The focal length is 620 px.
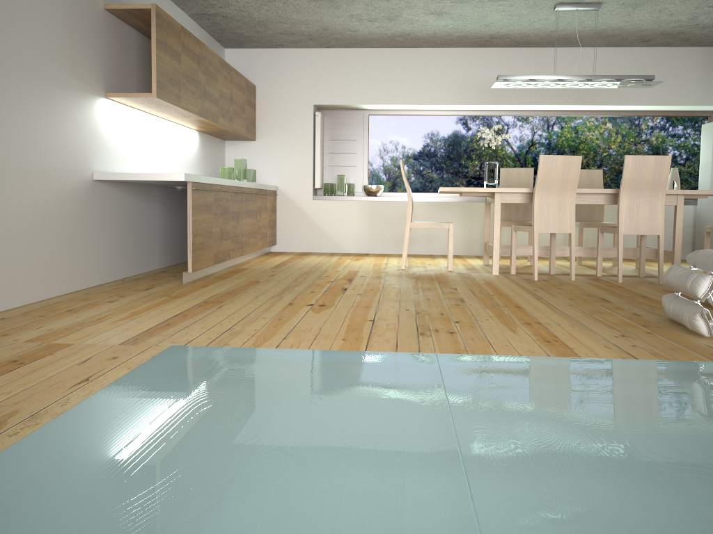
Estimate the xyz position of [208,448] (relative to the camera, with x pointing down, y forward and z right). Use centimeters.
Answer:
(49, 152, -37)

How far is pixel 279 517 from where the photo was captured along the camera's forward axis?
1.19 m

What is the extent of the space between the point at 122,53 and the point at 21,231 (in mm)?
1848

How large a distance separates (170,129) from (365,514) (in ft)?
16.8

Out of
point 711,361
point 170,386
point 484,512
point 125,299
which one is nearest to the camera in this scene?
point 484,512

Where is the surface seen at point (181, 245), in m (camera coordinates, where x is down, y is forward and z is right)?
(-0.03, 6.08, -1.72)

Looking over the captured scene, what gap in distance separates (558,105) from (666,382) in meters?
5.65

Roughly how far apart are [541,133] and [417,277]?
139 inches

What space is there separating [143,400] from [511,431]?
1088 millimetres

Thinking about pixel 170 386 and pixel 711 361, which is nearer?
pixel 170 386

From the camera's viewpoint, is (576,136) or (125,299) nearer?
(125,299)

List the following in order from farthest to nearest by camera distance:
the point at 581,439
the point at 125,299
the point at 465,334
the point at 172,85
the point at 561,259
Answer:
the point at 561,259
the point at 172,85
the point at 125,299
the point at 465,334
the point at 581,439

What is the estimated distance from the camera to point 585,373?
2.26 m

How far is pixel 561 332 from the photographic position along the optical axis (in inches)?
118

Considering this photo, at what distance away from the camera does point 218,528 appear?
1152mm

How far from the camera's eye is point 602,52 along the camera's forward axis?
7.15 meters

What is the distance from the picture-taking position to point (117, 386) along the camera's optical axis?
2.02 meters

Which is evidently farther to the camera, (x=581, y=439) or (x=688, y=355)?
(x=688, y=355)

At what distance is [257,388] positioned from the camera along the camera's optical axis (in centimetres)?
202

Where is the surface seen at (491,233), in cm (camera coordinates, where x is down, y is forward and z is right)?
(-18, 738, 162)

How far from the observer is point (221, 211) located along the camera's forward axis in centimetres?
520

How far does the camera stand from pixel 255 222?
6435mm

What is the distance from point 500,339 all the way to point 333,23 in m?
4.57
